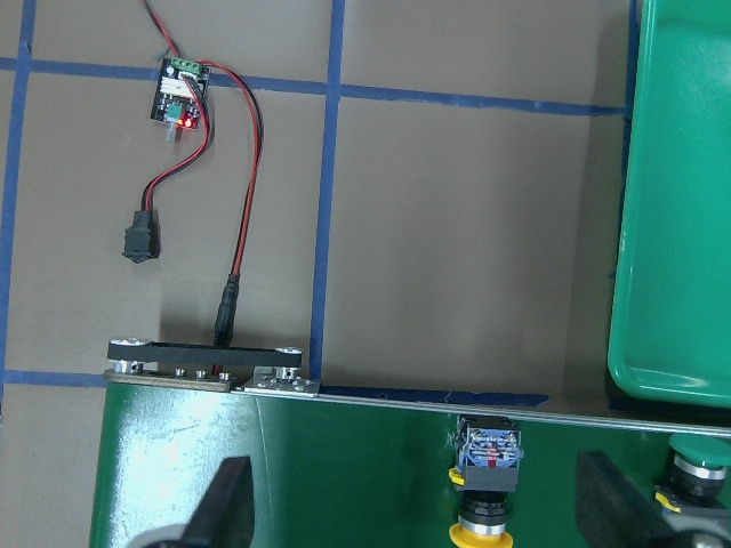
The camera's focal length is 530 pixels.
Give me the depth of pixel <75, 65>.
406 millimeters.
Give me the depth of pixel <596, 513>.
131 millimeters.
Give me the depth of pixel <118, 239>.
405 millimeters.
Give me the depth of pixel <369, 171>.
419 millimeters.
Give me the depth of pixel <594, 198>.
431 millimeters.
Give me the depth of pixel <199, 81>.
408 millimeters.
